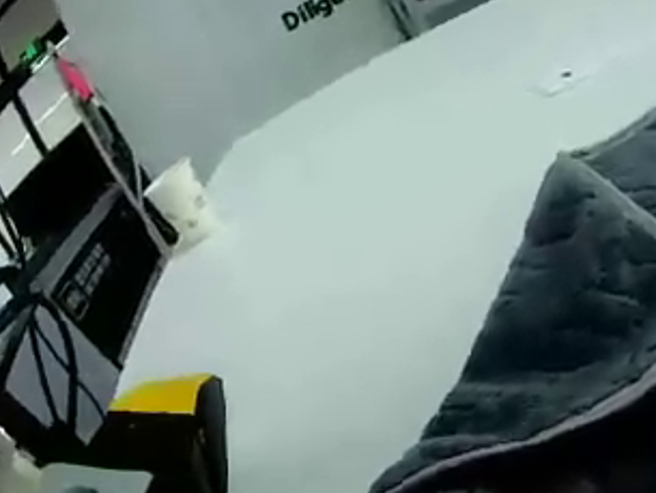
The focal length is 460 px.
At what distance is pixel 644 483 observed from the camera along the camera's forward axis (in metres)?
0.093

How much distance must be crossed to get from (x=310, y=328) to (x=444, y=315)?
9.0cm

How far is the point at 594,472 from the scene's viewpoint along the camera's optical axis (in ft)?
0.342

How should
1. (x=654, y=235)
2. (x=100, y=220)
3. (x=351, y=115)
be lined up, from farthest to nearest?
(x=100, y=220), (x=351, y=115), (x=654, y=235)

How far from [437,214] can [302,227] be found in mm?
144

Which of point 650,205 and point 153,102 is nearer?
point 650,205

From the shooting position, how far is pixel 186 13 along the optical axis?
2239mm

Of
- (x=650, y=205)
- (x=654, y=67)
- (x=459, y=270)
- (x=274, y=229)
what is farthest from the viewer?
(x=274, y=229)

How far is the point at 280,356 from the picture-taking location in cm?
27.2

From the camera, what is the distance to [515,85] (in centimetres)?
38.5

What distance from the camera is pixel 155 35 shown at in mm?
2258

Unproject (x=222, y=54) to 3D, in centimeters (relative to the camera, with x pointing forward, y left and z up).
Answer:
(236.0, 64.7, 101.4)

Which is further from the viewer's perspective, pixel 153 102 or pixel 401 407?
pixel 153 102

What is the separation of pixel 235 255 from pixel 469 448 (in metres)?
0.353

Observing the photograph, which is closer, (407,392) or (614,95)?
(407,392)

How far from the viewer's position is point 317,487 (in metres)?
0.182

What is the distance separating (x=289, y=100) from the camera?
8.207 feet

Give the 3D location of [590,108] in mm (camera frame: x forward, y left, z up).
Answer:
(277, -186, 99)

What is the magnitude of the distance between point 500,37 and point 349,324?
490mm

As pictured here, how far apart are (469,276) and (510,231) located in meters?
0.036

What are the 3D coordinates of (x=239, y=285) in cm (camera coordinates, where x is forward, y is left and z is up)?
(38.1, 7.6, -3.3)

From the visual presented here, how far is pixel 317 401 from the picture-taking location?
0.224 meters

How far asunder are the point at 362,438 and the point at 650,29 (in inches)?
17.16
